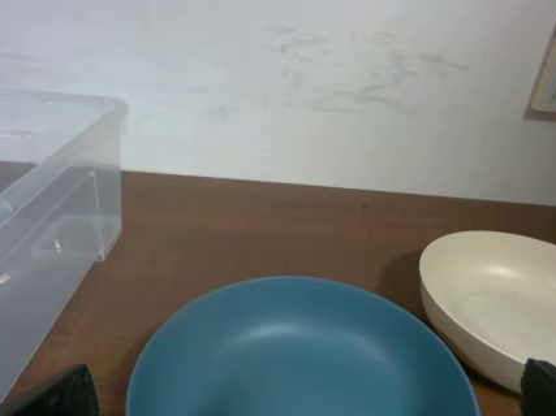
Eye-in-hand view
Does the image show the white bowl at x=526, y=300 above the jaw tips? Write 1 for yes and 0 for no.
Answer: 1
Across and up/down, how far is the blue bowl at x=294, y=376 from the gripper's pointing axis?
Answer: 4 mm to the left, 152 mm down
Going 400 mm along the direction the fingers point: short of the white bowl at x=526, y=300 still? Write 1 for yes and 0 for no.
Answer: 0
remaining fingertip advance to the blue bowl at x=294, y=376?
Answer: 164 mm
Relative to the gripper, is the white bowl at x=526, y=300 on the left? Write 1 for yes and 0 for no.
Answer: 0
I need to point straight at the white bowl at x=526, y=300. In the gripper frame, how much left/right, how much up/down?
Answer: 224 mm to the right, 163 mm down
